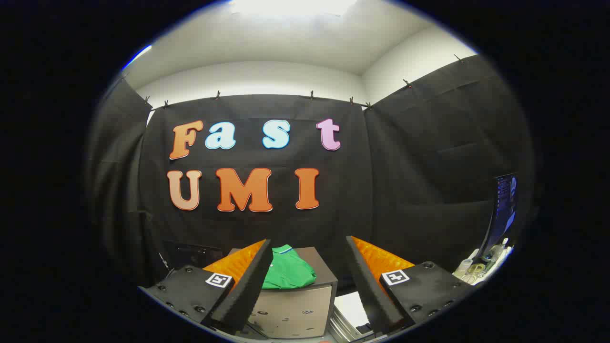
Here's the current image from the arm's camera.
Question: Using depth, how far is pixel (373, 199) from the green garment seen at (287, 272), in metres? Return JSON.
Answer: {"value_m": 1.08}

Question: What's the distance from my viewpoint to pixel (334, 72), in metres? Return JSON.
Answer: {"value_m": 1.58}

